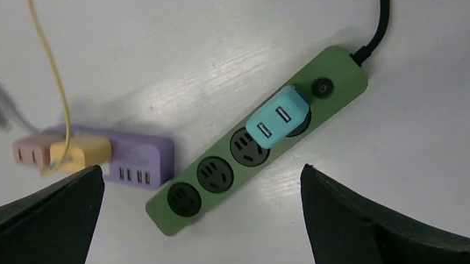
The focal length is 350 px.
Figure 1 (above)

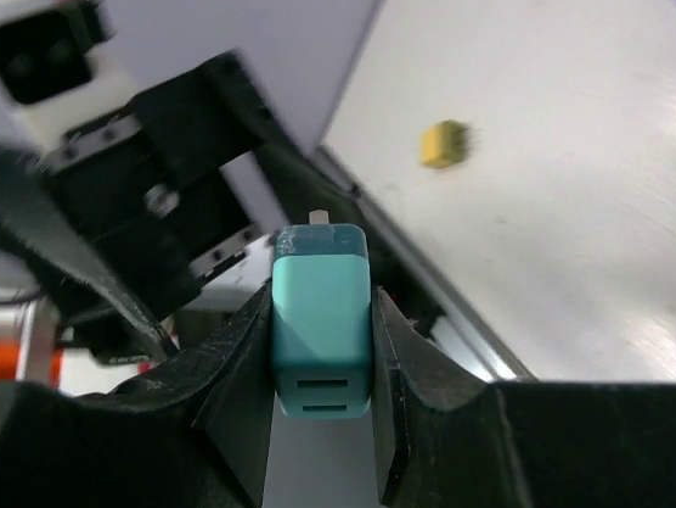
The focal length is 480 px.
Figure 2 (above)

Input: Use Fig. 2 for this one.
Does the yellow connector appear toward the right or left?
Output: right
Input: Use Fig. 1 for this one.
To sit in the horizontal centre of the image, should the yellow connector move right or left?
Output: right
